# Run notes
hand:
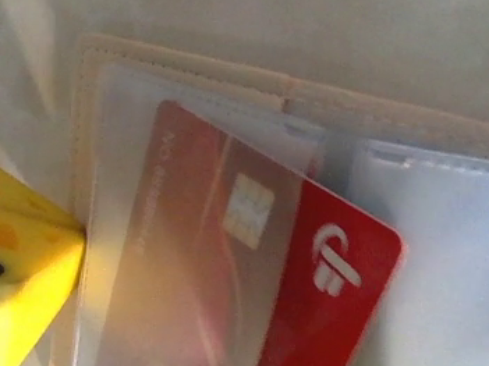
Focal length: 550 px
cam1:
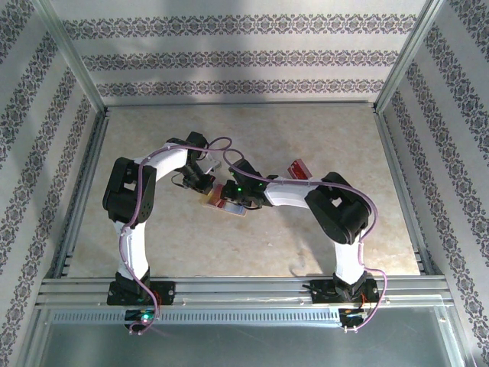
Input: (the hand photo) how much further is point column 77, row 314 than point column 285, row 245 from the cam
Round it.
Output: About 2 inches.
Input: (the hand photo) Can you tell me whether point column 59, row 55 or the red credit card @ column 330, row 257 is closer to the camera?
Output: The red credit card @ column 330, row 257.
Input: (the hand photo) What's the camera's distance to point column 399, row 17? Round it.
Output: About 3 inches.
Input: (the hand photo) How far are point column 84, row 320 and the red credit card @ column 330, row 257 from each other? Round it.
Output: About 3 inches.
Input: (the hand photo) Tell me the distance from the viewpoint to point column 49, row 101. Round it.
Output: About 6 inches.
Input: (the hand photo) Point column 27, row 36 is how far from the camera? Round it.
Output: About 6 inches.
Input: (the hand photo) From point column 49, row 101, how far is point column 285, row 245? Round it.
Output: About 3 inches.
